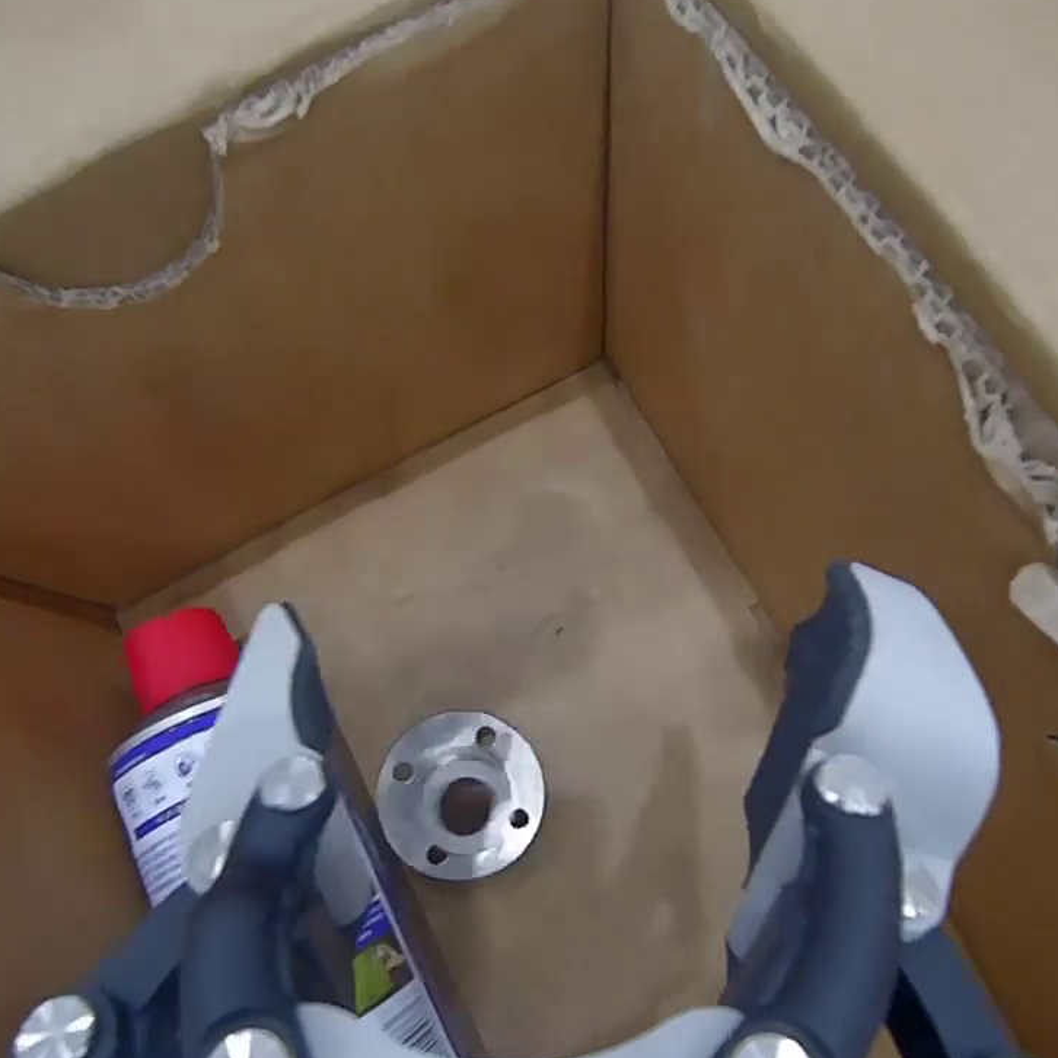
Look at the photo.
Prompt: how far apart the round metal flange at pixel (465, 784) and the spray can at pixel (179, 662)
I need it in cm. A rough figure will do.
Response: roughly 10cm

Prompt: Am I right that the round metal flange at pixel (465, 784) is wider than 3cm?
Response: yes

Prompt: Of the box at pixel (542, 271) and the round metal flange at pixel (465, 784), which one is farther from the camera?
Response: the round metal flange

